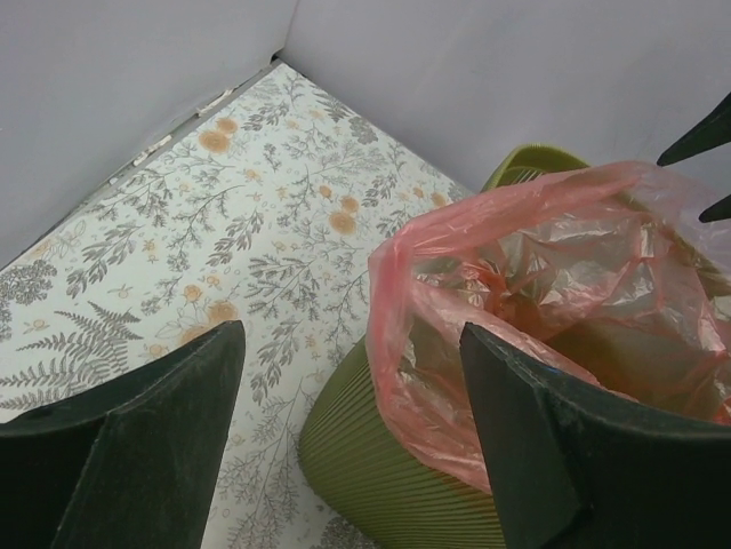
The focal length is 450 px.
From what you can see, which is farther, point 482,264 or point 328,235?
point 328,235

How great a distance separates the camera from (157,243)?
1.591 ft

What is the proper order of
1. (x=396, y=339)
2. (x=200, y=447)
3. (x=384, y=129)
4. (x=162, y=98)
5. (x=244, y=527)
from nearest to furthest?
(x=200, y=447), (x=396, y=339), (x=244, y=527), (x=162, y=98), (x=384, y=129)

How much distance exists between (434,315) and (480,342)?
0.048 metres

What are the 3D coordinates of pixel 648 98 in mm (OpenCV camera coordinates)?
(431, -265, 654)

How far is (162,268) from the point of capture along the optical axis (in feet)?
1.551

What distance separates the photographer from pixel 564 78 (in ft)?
2.206

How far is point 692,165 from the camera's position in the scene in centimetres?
68.6

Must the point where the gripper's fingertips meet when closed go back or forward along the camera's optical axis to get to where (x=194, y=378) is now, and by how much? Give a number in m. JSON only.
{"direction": "back", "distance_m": 0.045}

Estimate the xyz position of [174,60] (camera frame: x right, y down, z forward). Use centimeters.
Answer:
(-20.8, -24.9, 50.7)

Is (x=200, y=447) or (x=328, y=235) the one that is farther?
(x=328, y=235)

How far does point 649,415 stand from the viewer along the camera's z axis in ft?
0.243

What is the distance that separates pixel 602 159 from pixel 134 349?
0.739 meters

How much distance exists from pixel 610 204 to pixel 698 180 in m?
0.575

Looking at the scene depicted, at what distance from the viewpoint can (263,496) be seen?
0.401 m

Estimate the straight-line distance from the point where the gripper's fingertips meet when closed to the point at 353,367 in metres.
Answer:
0.219

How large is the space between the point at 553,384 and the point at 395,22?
0.741m

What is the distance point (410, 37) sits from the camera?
2.315 ft

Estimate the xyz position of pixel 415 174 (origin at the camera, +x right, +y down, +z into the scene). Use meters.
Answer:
(0.099, -0.175, 0.756)

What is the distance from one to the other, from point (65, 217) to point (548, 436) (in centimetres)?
50.8

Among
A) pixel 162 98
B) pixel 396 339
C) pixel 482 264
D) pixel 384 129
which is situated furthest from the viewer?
pixel 384 129

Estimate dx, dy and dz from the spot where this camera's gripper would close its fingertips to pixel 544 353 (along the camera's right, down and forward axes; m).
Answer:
(0.080, 0.014, 0.038)

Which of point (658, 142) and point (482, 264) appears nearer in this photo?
point (482, 264)

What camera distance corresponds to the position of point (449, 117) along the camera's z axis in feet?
2.530

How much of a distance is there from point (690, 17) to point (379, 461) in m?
0.683

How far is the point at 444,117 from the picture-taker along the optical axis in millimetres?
774

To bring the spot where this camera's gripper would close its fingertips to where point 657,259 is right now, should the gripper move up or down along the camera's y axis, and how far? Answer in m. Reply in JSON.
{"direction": "up", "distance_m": 0.031}
